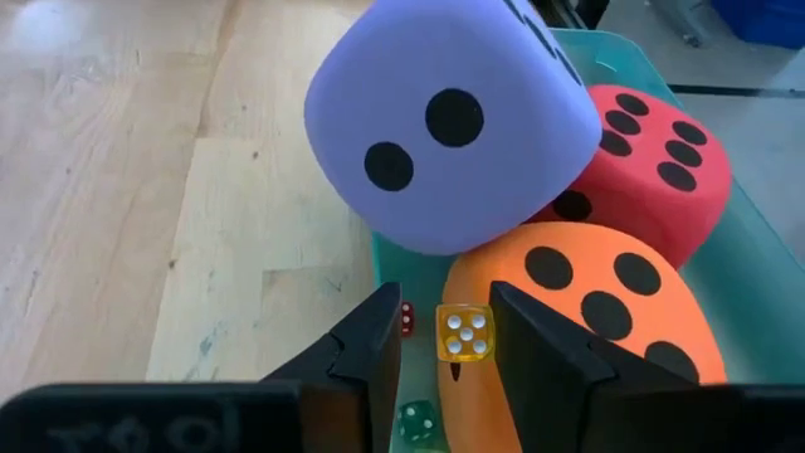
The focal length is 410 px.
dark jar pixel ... not in view
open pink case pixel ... not in the image
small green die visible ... yes
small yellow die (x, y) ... column 464, row 334
